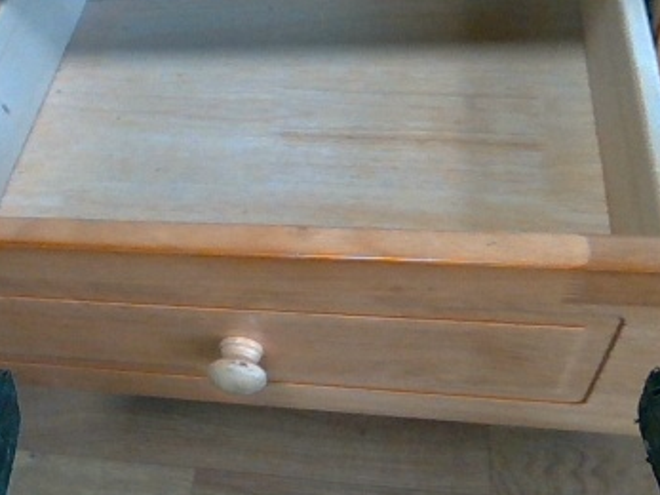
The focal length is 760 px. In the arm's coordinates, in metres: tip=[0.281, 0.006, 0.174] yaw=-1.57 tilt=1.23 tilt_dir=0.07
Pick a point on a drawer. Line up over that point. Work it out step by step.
Drawer: at (381, 162)
Going straight down, the gripper lands: below the image
Gap right in the image ≈ 0.022 m
Gap up in the image ≈ 0.246 m
Image right, in the arm's axes = (cos(yaw), sin(yaw)) = (cos(-1.57), sin(-1.57)) = (0.001, -1.000)
Image up, in the arm's axes = (-sin(yaw), cos(yaw)) = (1.000, 0.001)
Move = gap right * image right + gap up * image up = 0.022 * (0.001, -1.000) + 0.246 * (1.000, 0.001) = (0.246, -0.022) m
Target = tip + move = (0.281, 0.006) + (0.246, -0.022) = (0.527, -0.016) m
Distance to move = sqrt(0.246^2 + (-0.022)^2) = 0.247 m
Lined up already (within 0.02 m)? 0.247 >= 0.02, so no
